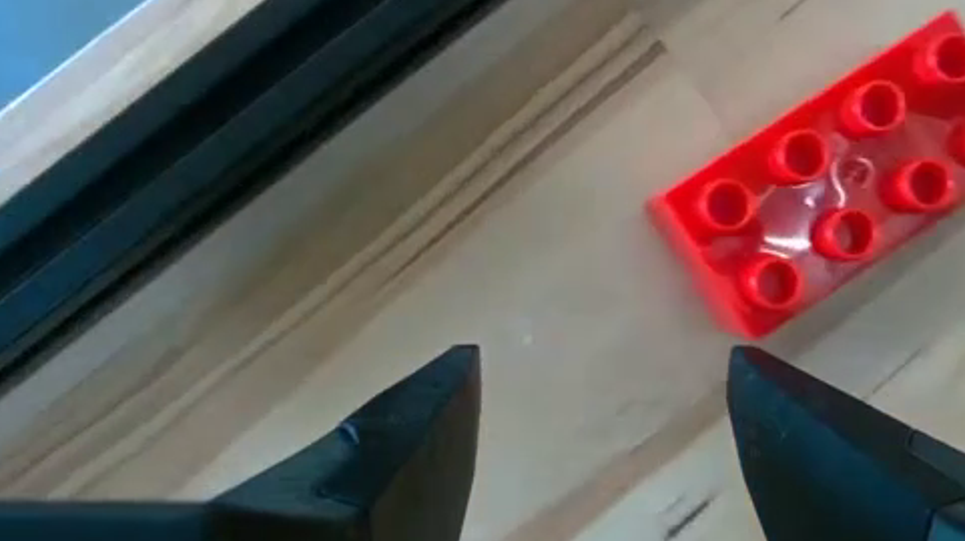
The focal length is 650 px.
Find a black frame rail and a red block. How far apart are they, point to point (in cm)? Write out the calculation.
Black frame rail: pixel (277, 83), depth ≈ 11.4 cm
Red block: pixel (817, 197), depth ≈ 11.3 cm
Difference across the image ≈ 9.7 cm
Depth difference = 11.4 − 11.3 = 0.1 cm
Total distance = √(difference across the image² + depth difference²) = √(9.7² + 0.1²) = 9.7 cm
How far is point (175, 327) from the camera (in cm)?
12.7
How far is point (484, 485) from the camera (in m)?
0.13
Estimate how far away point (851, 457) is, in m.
0.07
